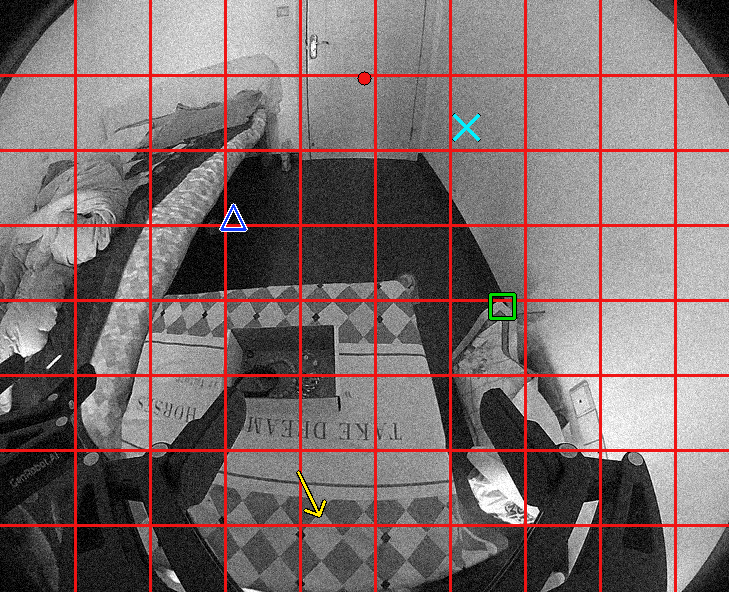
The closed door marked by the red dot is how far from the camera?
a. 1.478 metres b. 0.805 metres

a

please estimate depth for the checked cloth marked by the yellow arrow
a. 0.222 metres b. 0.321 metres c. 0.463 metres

b

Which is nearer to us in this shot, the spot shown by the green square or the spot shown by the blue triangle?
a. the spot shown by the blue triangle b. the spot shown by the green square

b

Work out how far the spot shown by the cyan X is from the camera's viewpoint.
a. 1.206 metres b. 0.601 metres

a

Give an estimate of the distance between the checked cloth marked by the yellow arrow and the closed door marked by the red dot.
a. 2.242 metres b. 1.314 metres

a

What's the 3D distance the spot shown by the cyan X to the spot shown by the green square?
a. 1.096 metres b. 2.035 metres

a

